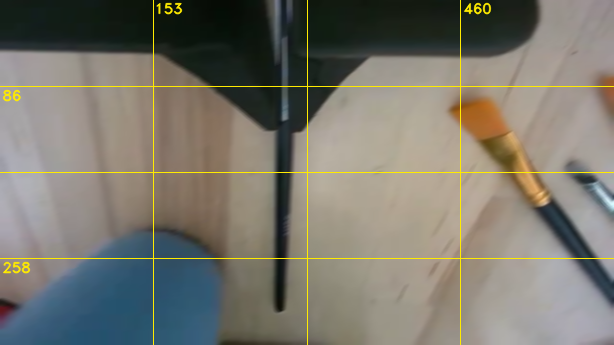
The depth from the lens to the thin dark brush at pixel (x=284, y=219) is 0.11 meters.
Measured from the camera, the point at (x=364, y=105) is 0.09 meters away.
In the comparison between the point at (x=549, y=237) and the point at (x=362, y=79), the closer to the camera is the point at (x=362, y=79).
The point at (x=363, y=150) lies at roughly 0.10 meters from the camera.
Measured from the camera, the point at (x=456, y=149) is 0.10 meters away.
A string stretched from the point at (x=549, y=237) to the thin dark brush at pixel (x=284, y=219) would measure 0.10 meters.
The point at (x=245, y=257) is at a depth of 0.12 meters.
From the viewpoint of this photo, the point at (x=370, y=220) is 0.11 meters away.
